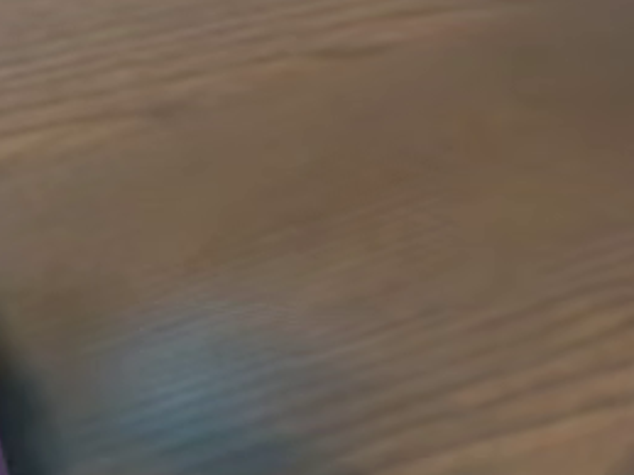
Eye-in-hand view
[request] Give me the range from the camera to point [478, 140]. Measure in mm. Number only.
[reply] 321
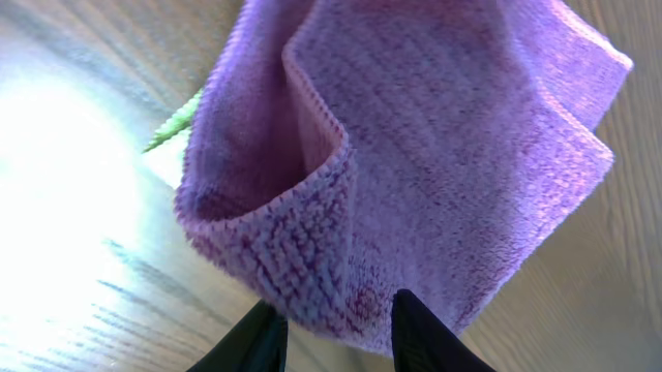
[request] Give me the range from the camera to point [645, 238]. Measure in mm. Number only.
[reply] 368
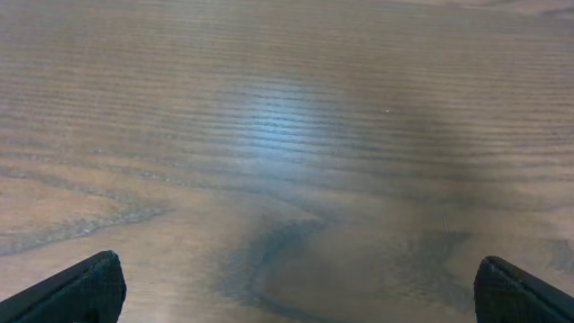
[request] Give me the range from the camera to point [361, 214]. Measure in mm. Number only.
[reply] 195
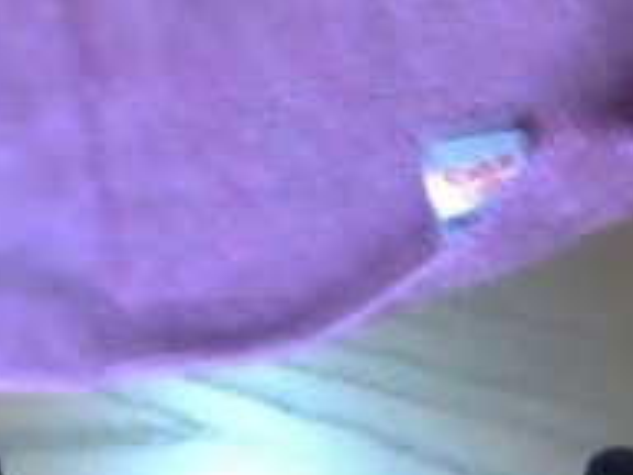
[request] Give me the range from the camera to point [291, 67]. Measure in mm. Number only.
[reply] 245
